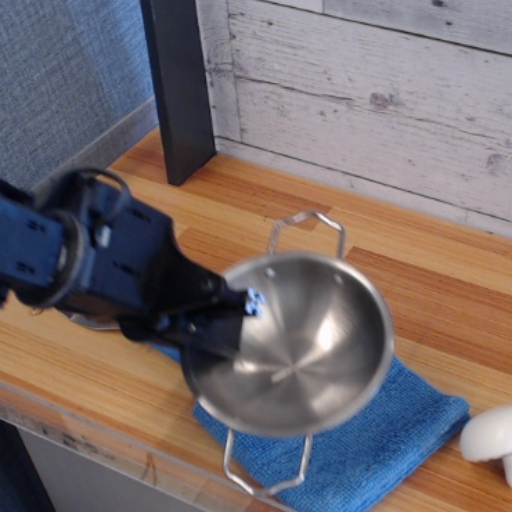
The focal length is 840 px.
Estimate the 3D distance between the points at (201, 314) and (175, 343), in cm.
3.6
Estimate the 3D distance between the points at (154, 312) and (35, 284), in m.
0.053
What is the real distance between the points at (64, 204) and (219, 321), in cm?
8.2
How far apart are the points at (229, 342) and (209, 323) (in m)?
0.016
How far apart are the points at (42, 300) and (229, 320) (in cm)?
9.2
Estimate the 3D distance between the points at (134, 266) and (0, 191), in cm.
5.8
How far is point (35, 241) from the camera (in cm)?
31.0
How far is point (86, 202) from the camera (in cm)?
32.5
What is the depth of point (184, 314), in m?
0.361
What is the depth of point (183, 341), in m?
0.395
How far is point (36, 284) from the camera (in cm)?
31.2
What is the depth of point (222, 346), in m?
0.383
